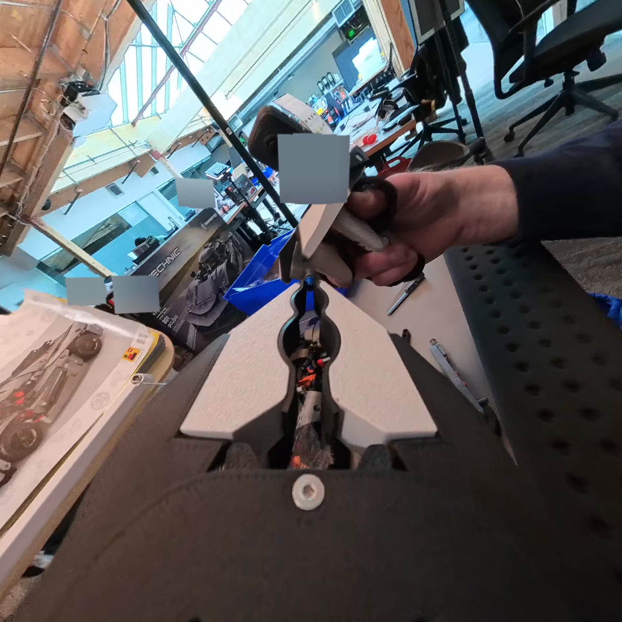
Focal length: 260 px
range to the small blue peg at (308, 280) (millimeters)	139
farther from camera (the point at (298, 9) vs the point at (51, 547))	point at (298, 9)
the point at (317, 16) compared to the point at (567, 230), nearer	point at (567, 230)
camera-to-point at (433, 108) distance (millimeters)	2276
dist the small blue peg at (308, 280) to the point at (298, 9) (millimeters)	7318
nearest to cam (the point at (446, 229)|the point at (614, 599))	point at (614, 599)
